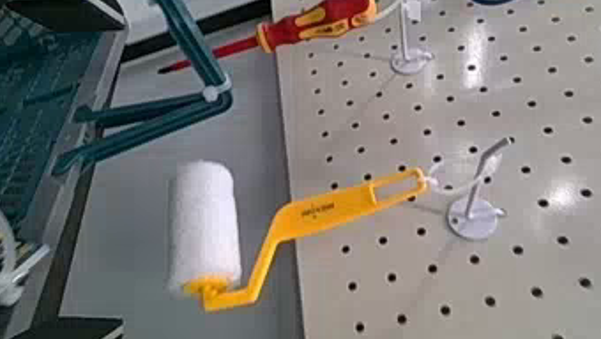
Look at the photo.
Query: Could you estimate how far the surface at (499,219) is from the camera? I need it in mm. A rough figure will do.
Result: 267 mm
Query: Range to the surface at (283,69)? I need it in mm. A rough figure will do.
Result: 426 mm
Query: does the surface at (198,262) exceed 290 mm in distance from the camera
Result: no
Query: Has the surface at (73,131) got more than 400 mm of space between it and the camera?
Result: no
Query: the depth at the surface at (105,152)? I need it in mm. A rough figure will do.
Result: 251 mm
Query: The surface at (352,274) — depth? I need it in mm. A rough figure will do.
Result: 279 mm
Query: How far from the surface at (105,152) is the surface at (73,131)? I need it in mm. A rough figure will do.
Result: 37 mm
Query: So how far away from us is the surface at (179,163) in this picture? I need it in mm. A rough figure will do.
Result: 441 mm
